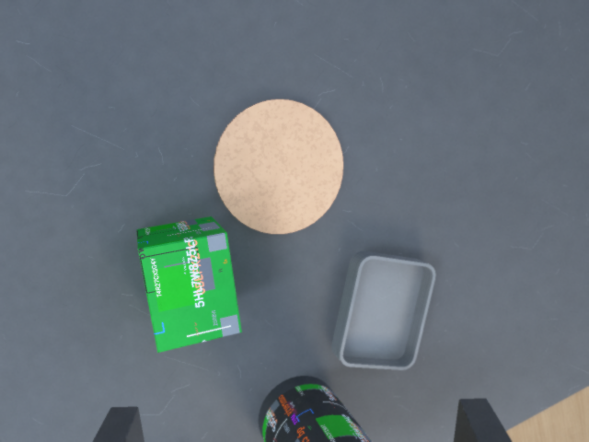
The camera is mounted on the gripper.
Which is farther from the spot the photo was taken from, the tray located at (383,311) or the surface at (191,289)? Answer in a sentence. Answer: The tray located at (383,311) sits farther back.
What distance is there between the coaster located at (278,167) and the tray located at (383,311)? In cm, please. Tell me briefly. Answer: Straight line: 15.3 cm.
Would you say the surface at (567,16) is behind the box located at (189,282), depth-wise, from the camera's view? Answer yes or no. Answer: Yes
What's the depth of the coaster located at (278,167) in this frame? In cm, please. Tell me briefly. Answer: About 37.1 cm.
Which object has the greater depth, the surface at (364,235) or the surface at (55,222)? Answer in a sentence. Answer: I'd go with the surface at (364,235).
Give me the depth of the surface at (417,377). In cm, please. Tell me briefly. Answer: Roughly 44.7 cm.
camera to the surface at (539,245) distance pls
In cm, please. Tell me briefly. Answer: About 46.5 cm from the camera.
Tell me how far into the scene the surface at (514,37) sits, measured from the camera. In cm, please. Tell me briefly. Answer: Somewhere near 42.0 cm.
